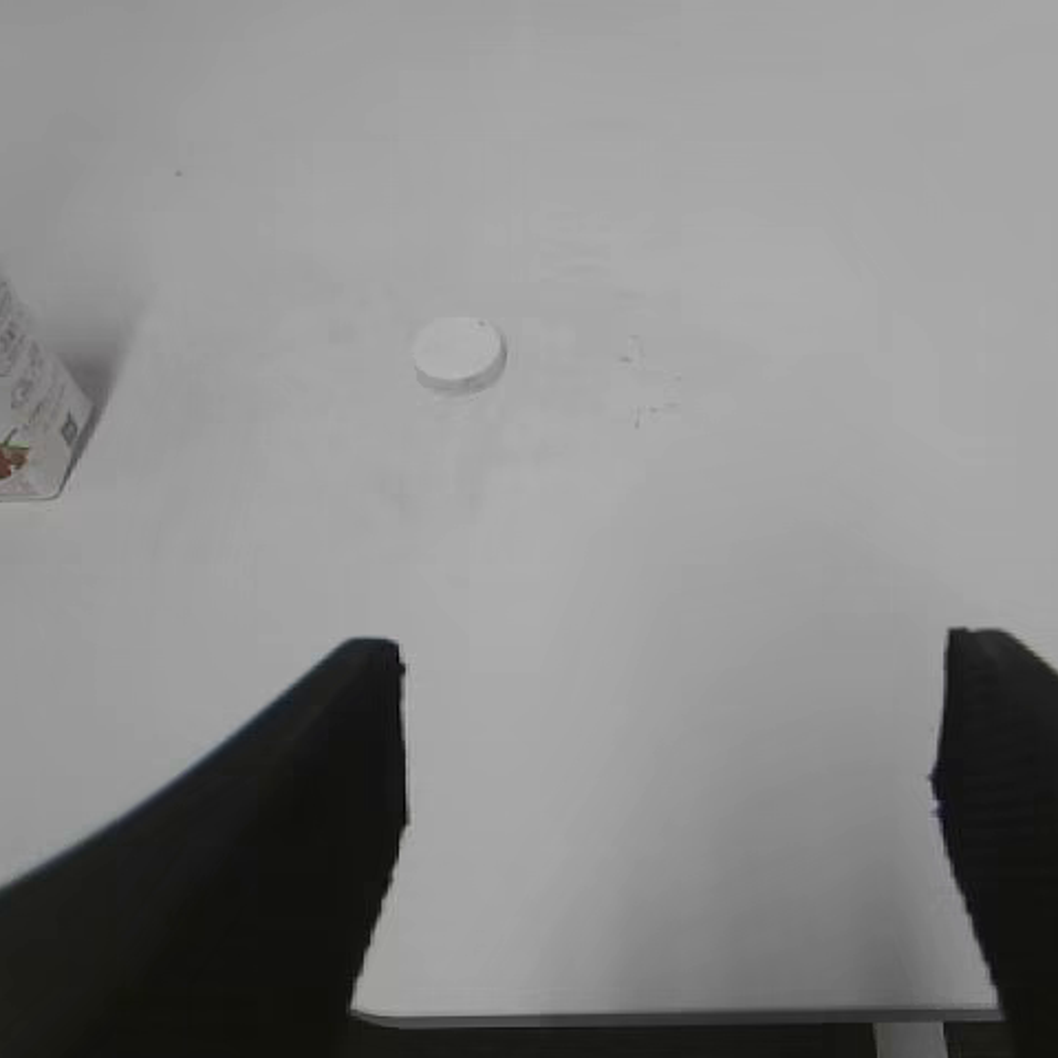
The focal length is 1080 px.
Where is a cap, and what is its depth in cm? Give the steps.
Pixel: (461, 355)
Edges: (413, 355), (505, 355)
Apparent size = 505 - 413 = 92 px
Real size ~ 4.1 cm
Distance from the camera = focal length * real size / apparent size = 1080 * 4.1 / 92 = 48.1 cm
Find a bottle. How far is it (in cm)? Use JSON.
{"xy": [18, 408], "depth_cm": 40.9}
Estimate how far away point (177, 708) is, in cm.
37.9
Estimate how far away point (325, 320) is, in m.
0.496
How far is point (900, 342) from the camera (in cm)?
48.0
